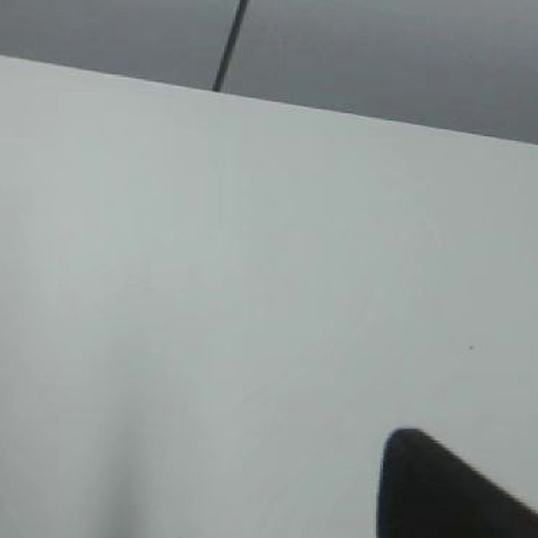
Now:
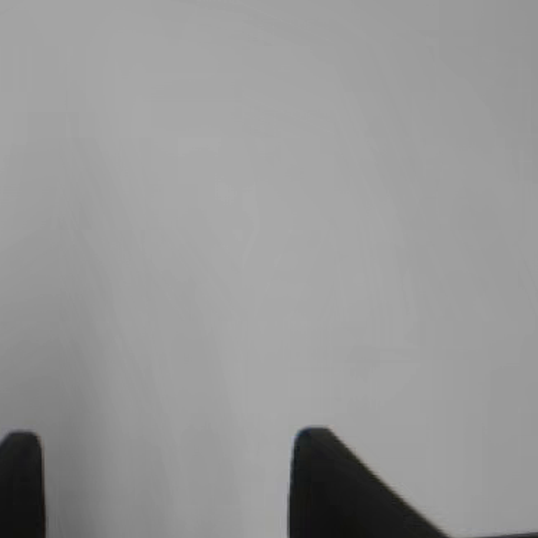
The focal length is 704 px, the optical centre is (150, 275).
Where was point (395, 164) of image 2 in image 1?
out of view
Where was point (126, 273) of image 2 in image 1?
out of view
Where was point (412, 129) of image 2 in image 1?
out of view
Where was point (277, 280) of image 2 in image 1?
out of view
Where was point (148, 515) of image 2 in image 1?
out of view
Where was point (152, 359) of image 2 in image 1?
out of view
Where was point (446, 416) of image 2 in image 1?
out of view
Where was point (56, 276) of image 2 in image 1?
out of view
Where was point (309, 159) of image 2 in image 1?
out of view
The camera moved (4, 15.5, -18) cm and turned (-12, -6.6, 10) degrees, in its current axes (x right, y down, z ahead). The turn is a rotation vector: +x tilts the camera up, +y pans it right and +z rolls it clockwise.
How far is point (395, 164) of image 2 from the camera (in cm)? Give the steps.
In image 1: out of view, so can't triangulate
Depth by eye: about 41.4 cm
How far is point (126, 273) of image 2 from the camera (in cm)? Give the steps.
In image 1: out of view, so can't triangulate
Depth by eye: about 38.2 cm
